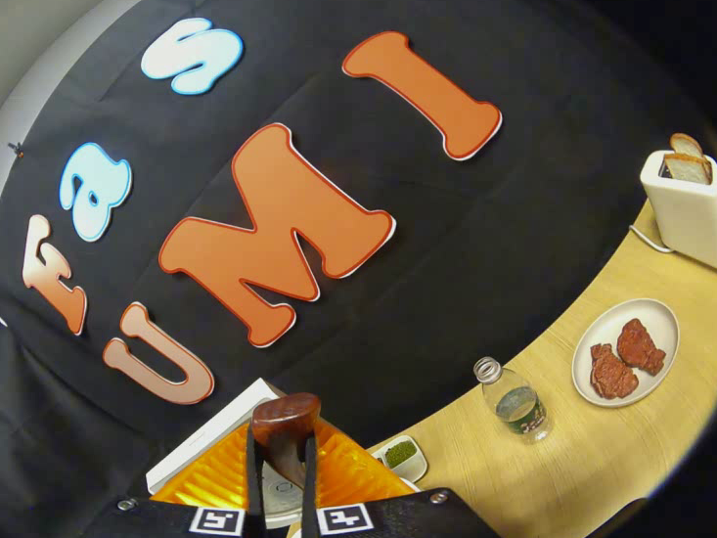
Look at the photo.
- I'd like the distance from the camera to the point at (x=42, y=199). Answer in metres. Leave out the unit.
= 0.465
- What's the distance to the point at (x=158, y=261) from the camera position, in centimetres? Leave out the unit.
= 50.8
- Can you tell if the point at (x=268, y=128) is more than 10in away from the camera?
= yes
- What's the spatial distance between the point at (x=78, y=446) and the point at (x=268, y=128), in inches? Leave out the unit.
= 40.5
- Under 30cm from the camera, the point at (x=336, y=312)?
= no
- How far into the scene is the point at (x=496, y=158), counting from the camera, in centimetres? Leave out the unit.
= 48.2
